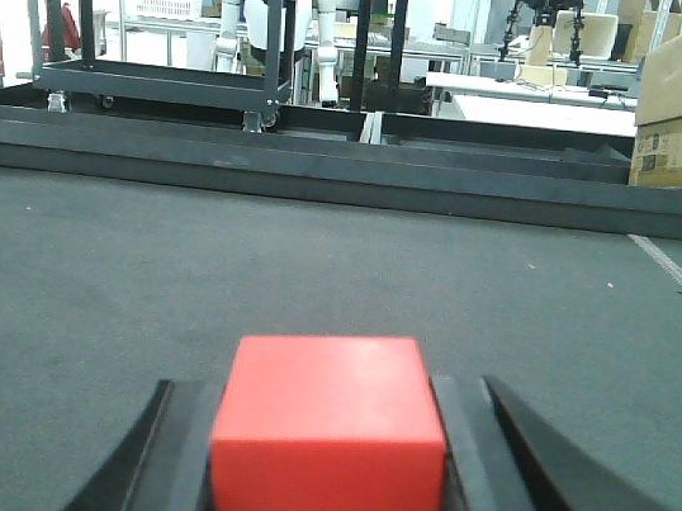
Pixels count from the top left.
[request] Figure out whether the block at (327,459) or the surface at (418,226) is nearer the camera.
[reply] the block at (327,459)
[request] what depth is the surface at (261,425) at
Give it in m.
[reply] 0.088 m
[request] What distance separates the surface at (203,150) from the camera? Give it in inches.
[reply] 39.2 in
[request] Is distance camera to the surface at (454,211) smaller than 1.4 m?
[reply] yes
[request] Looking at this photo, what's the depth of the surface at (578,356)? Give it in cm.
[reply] 63.8 cm
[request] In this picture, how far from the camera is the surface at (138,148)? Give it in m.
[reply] 1.003 m
